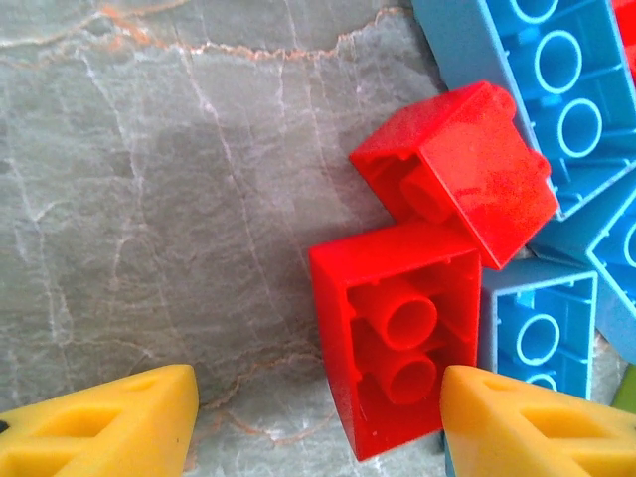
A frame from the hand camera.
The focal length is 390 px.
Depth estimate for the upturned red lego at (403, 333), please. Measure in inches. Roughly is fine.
3in

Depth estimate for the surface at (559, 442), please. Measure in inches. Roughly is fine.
2in

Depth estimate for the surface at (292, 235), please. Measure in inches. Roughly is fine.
4in

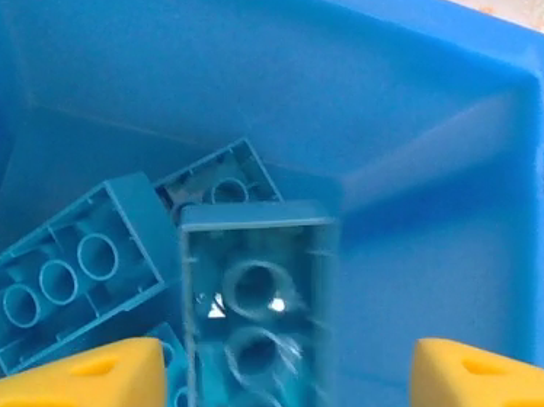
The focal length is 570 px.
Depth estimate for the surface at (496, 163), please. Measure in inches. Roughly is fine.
6in

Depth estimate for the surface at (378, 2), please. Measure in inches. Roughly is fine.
5in

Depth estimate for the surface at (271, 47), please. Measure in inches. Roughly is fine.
6in

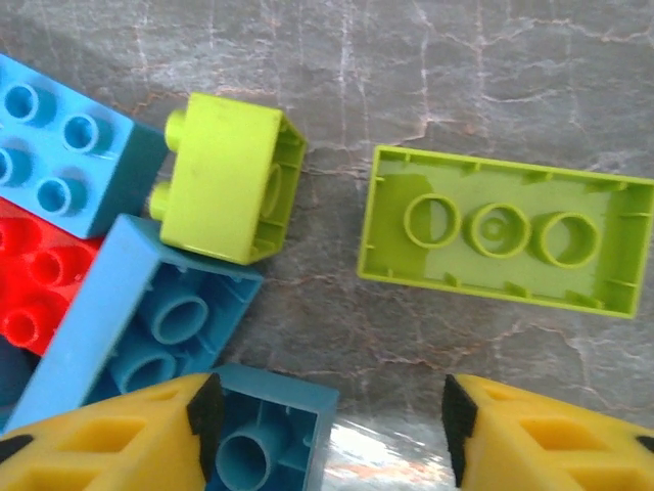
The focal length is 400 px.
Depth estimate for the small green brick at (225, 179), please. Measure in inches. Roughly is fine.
3in

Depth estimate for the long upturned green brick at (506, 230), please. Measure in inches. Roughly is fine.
4in

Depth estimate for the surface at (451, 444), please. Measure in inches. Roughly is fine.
3in

